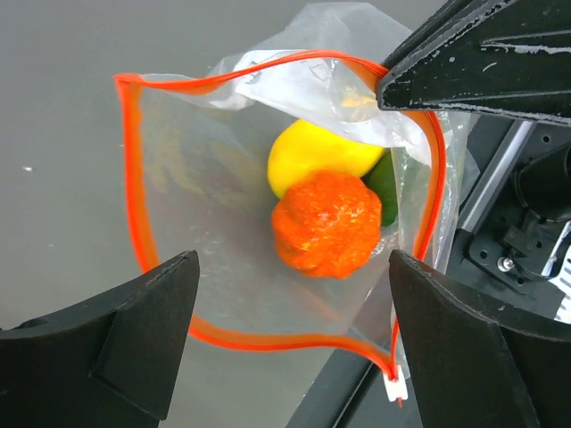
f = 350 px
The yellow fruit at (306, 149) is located 5.4 inches from the end effector's fingertips.
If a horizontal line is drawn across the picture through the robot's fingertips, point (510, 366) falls below it.
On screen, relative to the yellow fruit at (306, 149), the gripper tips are lower.
